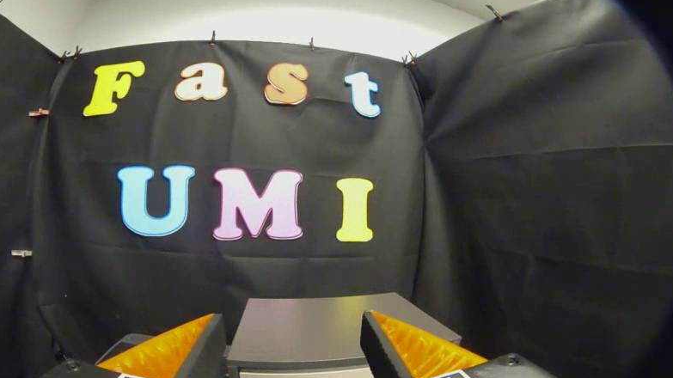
(1) Compute the depth of point <78, 337> in camera coordinates.
Solution: 642 millimeters.
(2) How far back from the lens is point <285, 2>?
Solution: 1265 millimeters.
(3) Is point <490, 116> or is point <502, 330> the farther one from the camera?
Solution: Point <490, 116>.
(4) From where this photo was taken, how far away is point <246, 50>?
Solution: 1168 millimeters.
(5) Say the depth of point <257, 57>.
Solution: 1182 millimeters.
(6) How far does the camera sit from point <364, 65>?
Solution: 1349 millimeters.
